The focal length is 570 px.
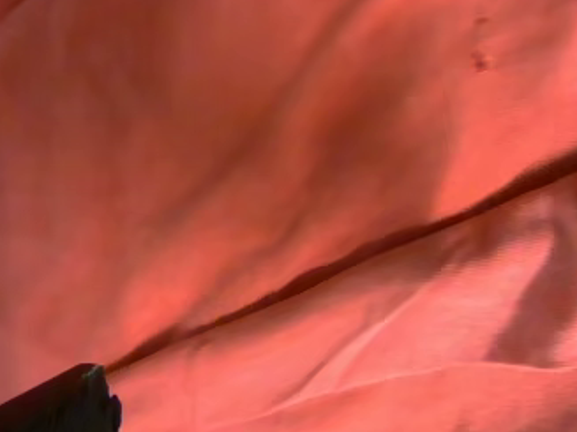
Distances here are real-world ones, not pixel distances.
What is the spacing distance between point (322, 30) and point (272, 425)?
14.9 cm

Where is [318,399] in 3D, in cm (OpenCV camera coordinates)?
(1.2, 6.7, 21.5)

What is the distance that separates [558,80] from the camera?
13.9cm

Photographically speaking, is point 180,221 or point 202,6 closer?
point 202,6

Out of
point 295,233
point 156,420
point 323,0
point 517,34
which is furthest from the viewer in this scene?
point 156,420

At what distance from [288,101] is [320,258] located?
0.05m

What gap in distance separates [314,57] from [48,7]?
107mm

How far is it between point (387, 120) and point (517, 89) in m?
0.04

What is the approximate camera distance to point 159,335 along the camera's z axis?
0.24 metres

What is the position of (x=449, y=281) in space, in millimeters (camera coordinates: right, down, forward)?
(46, 19, 160)

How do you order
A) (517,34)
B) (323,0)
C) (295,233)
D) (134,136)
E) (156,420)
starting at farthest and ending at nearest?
(156,420) → (134,136) → (295,233) → (323,0) → (517,34)

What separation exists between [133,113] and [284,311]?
9.0cm

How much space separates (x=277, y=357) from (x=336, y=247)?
0.05 meters

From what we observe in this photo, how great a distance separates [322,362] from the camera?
0.651 ft

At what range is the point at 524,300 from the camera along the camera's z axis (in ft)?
0.50

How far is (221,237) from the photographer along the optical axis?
213mm

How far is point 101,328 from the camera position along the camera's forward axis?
10.07 inches

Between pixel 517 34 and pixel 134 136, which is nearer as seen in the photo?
pixel 517 34

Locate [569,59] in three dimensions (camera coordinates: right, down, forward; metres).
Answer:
(0.072, -0.041, 0.137)

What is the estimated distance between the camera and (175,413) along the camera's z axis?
9.65 inches

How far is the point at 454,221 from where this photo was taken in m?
0.16

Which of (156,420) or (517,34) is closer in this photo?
(517,34)

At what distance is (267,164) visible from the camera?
0.20 metres
